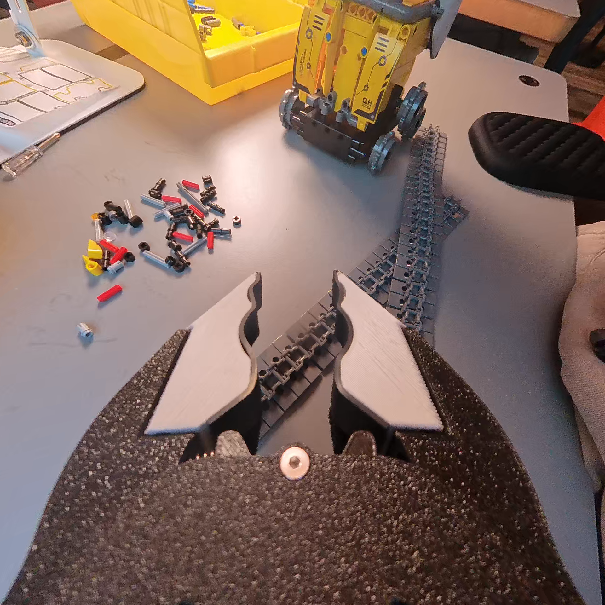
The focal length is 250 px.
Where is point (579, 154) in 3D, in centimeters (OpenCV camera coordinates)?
(32.6, -17.4, 29.9)

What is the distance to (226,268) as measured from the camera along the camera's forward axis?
0.20 metres

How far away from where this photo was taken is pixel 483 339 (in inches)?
7.81

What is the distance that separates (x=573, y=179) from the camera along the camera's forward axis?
0.28m

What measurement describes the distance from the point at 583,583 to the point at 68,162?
1.560 feet

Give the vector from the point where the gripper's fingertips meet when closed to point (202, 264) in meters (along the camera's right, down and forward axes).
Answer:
(-0.080, -0.016, 0.051)

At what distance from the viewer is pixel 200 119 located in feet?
0.95

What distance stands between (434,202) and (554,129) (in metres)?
0.23

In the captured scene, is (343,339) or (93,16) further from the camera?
(93,16)

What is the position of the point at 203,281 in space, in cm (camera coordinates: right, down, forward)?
(-7.7, -1.6, 19.7)

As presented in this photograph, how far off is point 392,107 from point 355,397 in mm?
292

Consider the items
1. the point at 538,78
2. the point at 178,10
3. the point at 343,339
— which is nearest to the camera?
the point at 343,339

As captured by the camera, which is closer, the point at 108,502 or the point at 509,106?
the point at 108,502

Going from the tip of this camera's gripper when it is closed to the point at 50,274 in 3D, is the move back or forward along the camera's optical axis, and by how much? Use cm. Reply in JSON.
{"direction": "forward", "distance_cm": 3.3}

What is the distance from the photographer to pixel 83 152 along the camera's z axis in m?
0.25

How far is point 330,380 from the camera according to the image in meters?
0.17

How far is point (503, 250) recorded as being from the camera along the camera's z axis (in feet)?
0.80

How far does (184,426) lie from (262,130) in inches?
12.79

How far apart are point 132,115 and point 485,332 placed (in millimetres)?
410

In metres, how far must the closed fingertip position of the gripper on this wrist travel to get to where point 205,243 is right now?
0.11

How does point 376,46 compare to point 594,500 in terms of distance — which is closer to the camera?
point 594,500

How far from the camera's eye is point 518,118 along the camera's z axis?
324mm

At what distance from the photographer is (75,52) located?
316mm

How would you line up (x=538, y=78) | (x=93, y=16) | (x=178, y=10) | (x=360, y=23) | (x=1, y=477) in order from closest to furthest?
(x=1, y=477) → (x=360, y=23) → (x=178, y=10) → (x=93, y=16) → (x=538, y=78)

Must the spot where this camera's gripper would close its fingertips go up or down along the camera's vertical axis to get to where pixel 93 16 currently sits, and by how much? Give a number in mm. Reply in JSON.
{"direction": "up", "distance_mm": 356}

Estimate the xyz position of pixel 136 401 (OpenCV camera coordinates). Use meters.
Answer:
(-0.045, 0.026, 0.068)

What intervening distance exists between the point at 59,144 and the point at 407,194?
0.35 metres
